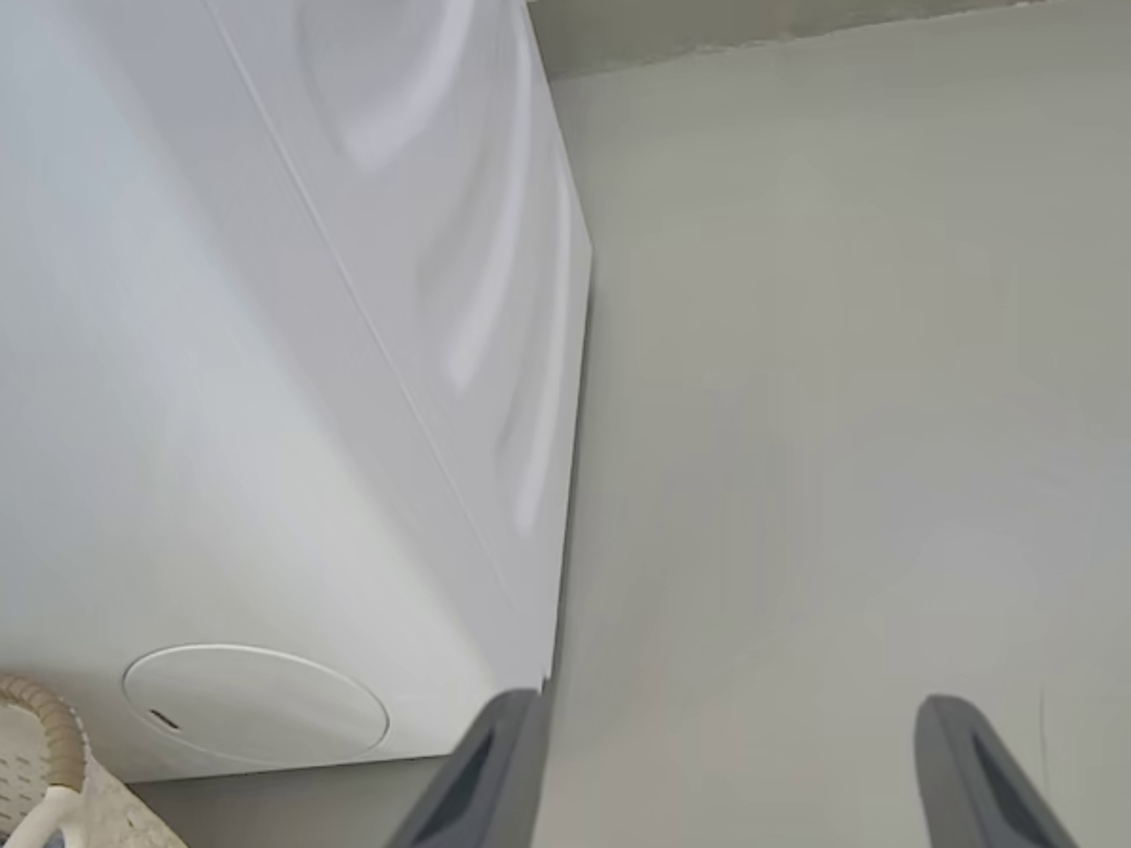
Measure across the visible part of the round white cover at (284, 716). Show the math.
Physical size ≈ 10.3 cm
Edges: (129, 665), (375, 747)
Size in the image = √((375 − 129)² + (747 − 665)²) = 259 px
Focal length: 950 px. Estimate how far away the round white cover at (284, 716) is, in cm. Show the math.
Depth = focal length × physical size ÷ size in the image = 950 × 10.3 ÷ 259 = 37.8 cm
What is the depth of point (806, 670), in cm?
45.2
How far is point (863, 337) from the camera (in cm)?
59.5
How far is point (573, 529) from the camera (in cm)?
53.5
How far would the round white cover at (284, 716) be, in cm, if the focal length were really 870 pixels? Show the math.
Depth = focal length × physical size ÷ size in the image = 870 × 10.3 ÷ 259 = 34.6 cm
